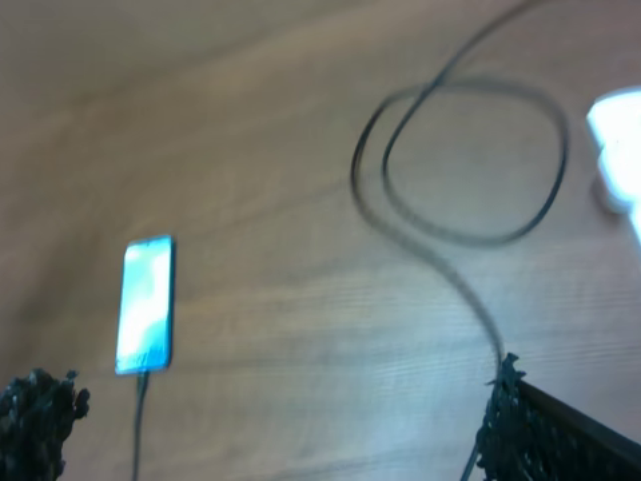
Q: Which one is less deep in the scene, the point at column 474, row 191 or the point at column 111, row 324? Use a full sentence.
A: When the point at column 474, row 191 and the point at column 111, row 324 are compared by distance to the camera, the closer is the point at column 474, row 191.
Q: Which one is less deep in the scene, the point at column 398, row 417 or the point at column 501, row 27? Use a full sentence.
A: When the point at column 398, row 417 and the point at column 501, row 27 are compared by distance to the camera, the closer is the point at column 398, row 417.
Q: Which one is less deep in the scene, the point at column 126, row 441 or the point at column 337, row 445? Use a full sentence.
A: When the point at column 126, row 441 and the point at column 337, row 445 are compared by distance to the camera, the closer is the point at column 337, row 445.
Q: The point at column 580, row 78 is how far from the camera? Use a full sentence.
A: The camera is separated from the point at column 580, row 78 by 45 cm.
